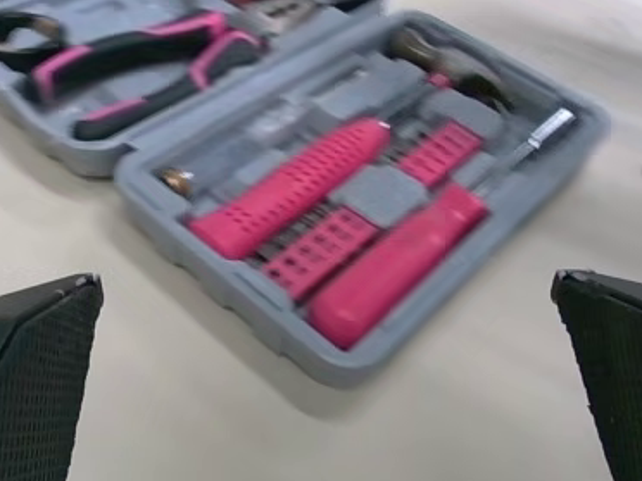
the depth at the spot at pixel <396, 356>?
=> From where the picture was taken, the spot at pixel <396, 356> is about 9.2 inches away.
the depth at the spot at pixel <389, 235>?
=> From where the picture was taken, the spot at pixel <389, 235> is about 9.7 inches away.
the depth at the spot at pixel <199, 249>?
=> From where the picture was taken, the spot at pixel <199, 249> is about 8.9 inches away.
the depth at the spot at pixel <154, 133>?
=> From where the picture was taken, the spot at pixel <154, 133> is about 10.4 inches away.
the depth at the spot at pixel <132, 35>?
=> From where the picture was taken, the spot at pixel <132, 35> is about 11.8 inches away.
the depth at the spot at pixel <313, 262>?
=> From where the picture was taken, the spot at pixel <313, 262> is about 9.2 inches away.
